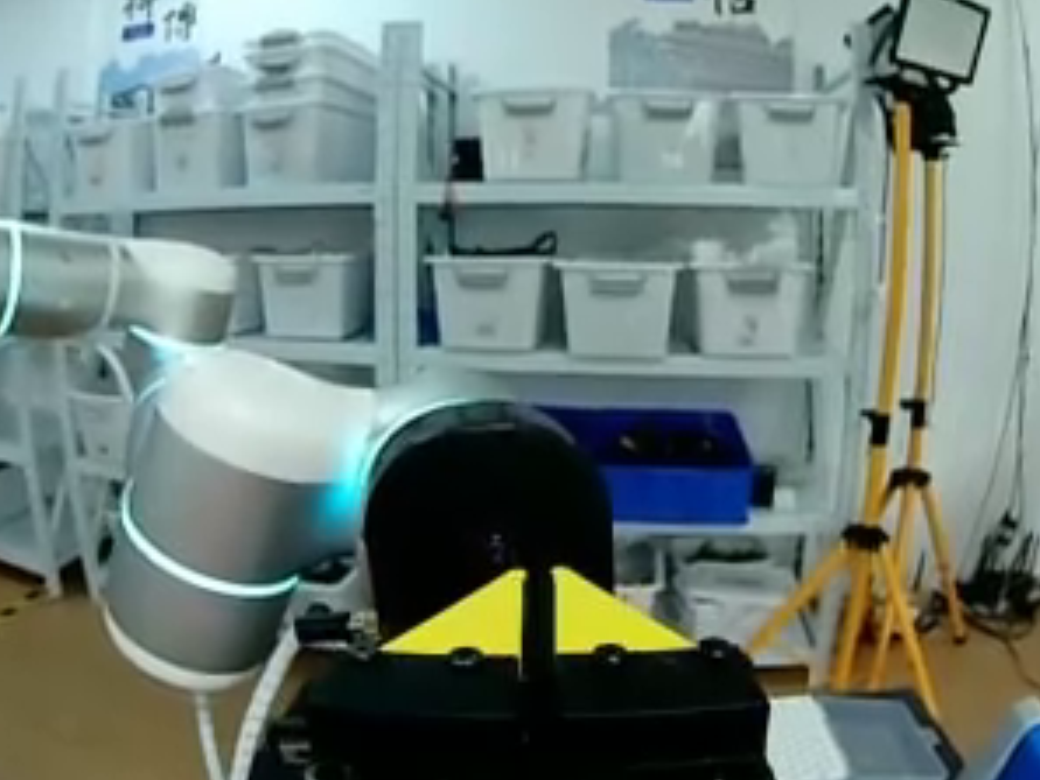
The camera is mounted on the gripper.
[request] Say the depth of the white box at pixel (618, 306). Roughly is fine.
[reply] 1.7 metres
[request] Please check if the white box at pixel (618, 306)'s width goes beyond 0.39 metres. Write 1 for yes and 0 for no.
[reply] 0
